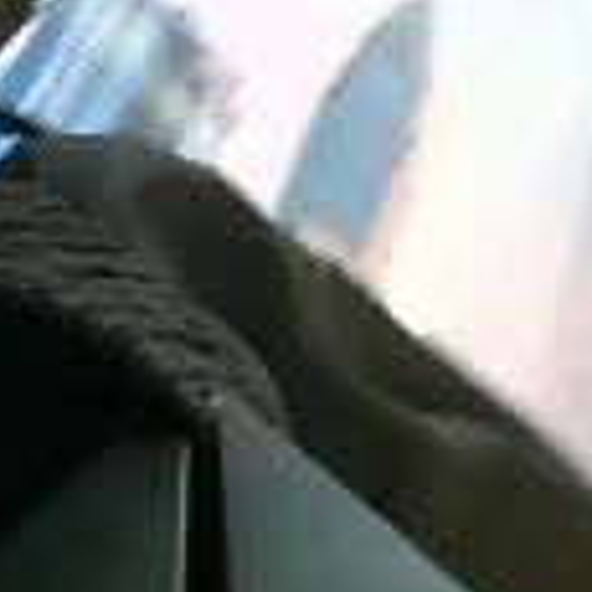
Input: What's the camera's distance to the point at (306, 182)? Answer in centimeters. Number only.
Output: 49.6
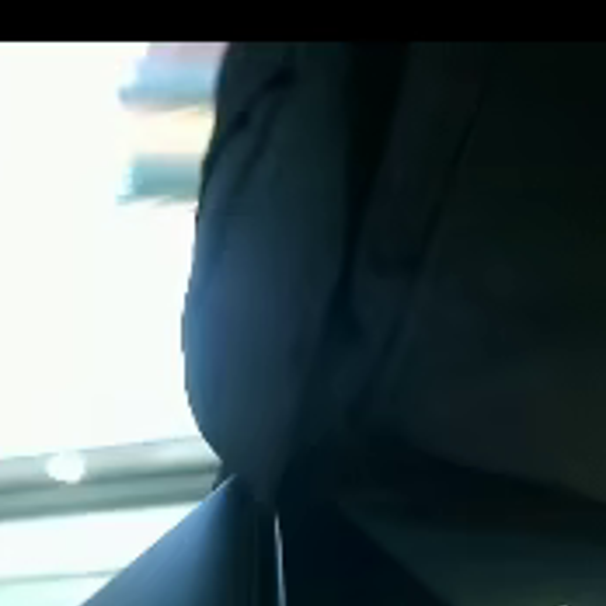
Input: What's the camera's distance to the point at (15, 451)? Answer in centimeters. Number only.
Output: 32.2
